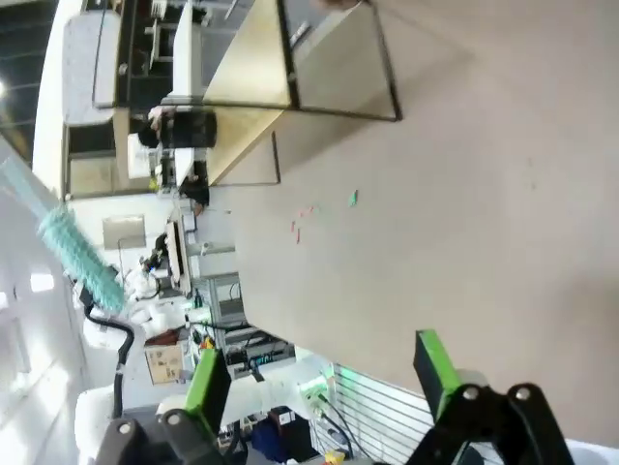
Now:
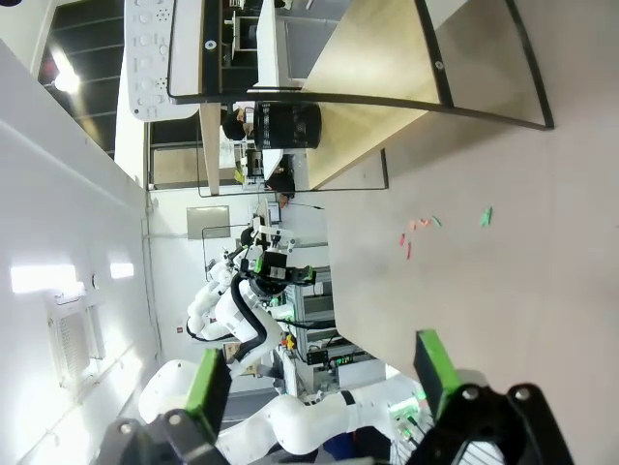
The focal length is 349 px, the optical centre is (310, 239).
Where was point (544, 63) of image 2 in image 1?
[396, 68]
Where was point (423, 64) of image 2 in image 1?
[282, 75]
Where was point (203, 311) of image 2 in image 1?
[122, 319]
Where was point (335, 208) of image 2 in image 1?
[238, 205]
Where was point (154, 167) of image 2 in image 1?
[71, 177]
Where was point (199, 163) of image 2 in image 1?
[114, 171]
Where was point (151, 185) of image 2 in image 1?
[68, 195]
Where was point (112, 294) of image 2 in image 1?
[34, 306]
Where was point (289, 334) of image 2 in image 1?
[207, 337]
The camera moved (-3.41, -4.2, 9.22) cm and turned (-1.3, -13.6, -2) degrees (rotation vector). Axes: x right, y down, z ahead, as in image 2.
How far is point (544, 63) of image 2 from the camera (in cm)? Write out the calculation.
In image 1: (396, 68)
Lens distortion: too large to triangulate
Depth ≈ 28.5 cm
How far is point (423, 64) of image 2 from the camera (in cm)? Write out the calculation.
In image 1: (282, 75)
Lens distortion: too large to triangulate
Depth ≈ 25.7 cm
